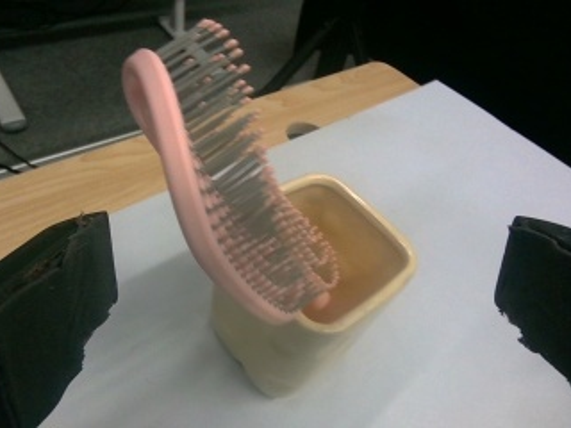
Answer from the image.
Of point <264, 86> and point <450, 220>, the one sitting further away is point <264, 86>.
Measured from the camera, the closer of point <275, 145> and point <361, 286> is point <361, 286>.
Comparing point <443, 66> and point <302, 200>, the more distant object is point <443, 66>.
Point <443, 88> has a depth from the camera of 22 in.
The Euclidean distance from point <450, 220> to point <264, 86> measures 50 in.
